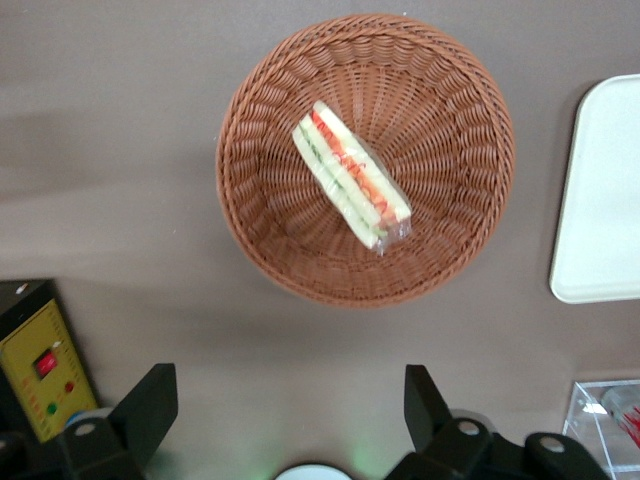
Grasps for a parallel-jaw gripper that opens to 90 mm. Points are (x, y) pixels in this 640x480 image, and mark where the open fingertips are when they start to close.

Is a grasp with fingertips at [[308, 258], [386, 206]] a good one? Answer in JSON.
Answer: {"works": false, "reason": "finger_hits_object"}

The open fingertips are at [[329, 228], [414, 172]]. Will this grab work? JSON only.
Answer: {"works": true}

